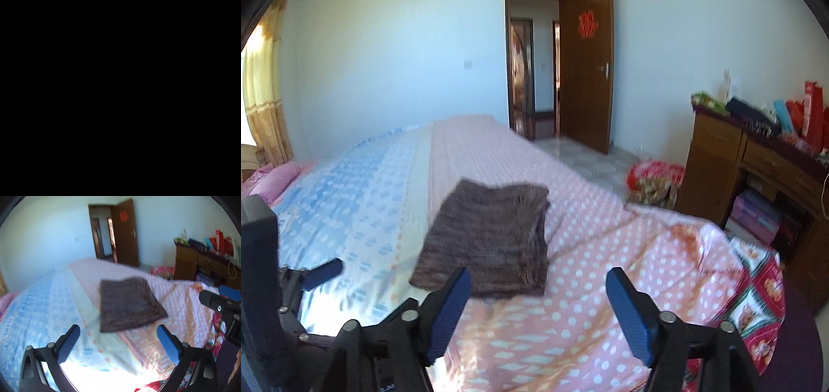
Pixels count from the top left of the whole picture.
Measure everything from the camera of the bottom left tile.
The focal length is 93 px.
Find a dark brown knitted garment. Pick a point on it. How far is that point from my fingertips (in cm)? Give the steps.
Where the fingertips would meet: pixel (117, 323), depth ≈ 13.1 cm
Dark brown knitted garment: pixel (129, 304), depth ≈ 30.8 cm
Forward = object depth − fingertip depth = 30.8 − 13.1 = 17.7 cm
Right of the fingertips ≈ 4.0 cm
Down from the fingertips ≈ -1.9 cm
Total distance = √(forward² + right² + down²) = √(17.7² + 4.0² + (-1.9)²) = 18.2 cm
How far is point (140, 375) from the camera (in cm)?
16.3
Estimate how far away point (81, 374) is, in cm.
17.4
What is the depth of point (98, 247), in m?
3.560
